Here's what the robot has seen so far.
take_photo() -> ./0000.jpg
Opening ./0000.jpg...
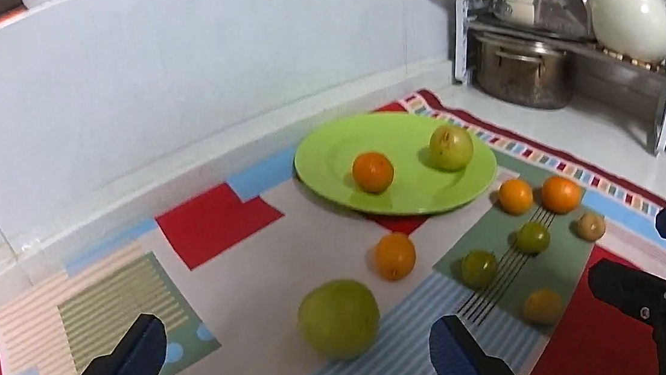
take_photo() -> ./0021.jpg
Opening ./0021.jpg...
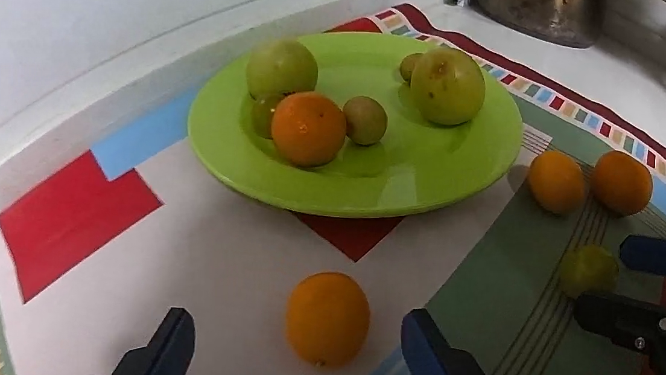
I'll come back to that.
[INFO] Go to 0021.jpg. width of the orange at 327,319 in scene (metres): 0.03
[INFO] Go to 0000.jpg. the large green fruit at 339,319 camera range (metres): 0.20
